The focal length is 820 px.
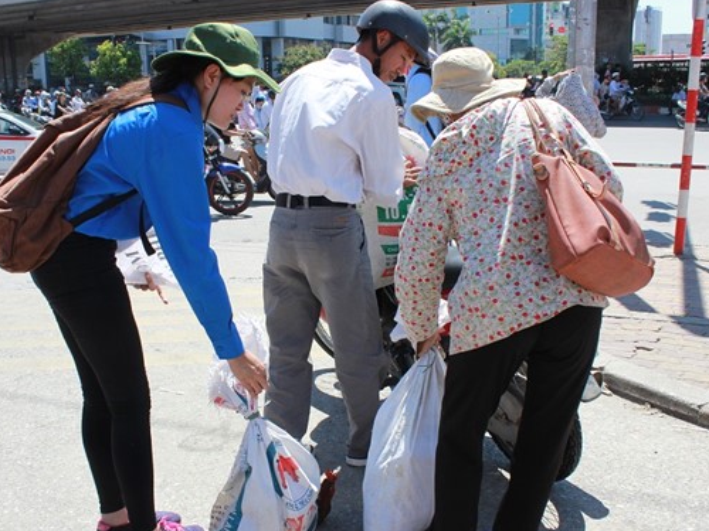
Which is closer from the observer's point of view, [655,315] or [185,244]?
[185,244]

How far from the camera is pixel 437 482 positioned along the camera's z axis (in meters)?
2.69

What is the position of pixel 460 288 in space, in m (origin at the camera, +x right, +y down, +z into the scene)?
(0.32, 0.07, 2.50)

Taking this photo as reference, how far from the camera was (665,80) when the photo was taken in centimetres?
3207

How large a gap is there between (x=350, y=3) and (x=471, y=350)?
38.0 metres

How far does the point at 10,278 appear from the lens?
7579mm

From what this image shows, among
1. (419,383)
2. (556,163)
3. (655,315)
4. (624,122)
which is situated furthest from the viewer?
(624,122)

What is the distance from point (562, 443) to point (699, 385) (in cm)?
208

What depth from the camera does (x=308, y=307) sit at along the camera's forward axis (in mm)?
3454

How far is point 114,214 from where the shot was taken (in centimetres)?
260

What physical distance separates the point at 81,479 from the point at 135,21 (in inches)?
1788

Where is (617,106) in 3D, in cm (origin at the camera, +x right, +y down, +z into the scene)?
(929, -560, 2905)

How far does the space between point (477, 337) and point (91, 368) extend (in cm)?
132

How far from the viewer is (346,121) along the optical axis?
3.10m

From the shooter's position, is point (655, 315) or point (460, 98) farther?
point (655, 315)

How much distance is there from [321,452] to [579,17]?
607cm

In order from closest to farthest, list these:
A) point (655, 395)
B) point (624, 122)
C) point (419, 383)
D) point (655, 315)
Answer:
point (419, 383) → point (655, 395) → point (655, 315) → point (624, 122)

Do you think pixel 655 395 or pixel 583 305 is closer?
pixel 583 305

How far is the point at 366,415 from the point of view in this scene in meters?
3.54

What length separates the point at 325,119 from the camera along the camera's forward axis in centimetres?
309

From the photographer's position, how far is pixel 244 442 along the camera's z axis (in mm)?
2796

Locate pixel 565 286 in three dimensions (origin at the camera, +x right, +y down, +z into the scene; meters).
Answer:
(0.62, 0.06, 2.41)

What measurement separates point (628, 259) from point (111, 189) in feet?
5.09
